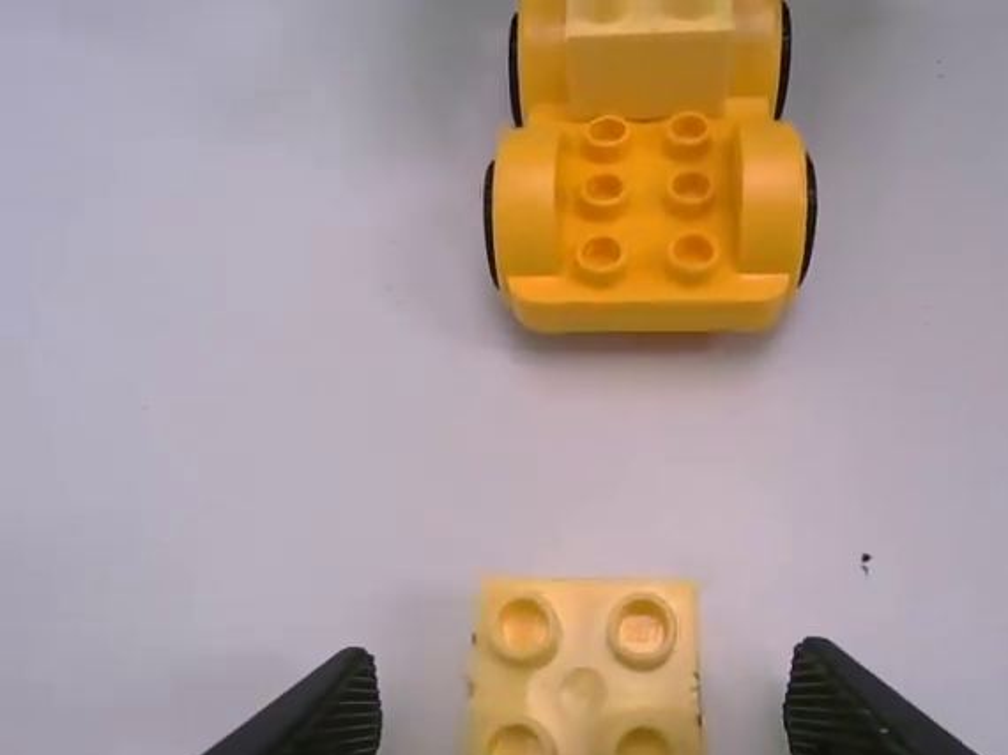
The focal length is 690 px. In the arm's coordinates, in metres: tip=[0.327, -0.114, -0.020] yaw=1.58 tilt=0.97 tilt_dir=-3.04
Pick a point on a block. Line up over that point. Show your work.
Block: pixel (584, 706)
Where the gripper would land: (584, 681)
Error right in the image ≈ 0.000 m
Error up in the image ≈ -0.003 m
Image right, in the arm's axes = (cos(yaw), sin(yaw)) = (cos(1.58), sin(1.58)) = (-0.009, 1.000)
Image up, in the arm's axes = (-sin(yaw), cos(yaw)) = (-1.000, -0.009)
Move = error right × image right + error up × image up = 0.000 × (-0.009, 1.000) + (-0.003) × (-1.000, -0.009) = (0.003, 0.000) m
Target = tip + move = (0.327, -0.114) + (0.003, 0.000) = (0.330, -0.114) m
Length of the move = √(0.003² + 0.000²) = 0.003 m
Lined up before the move (within 0.02 m)? 0.003 < 0.02, so yes
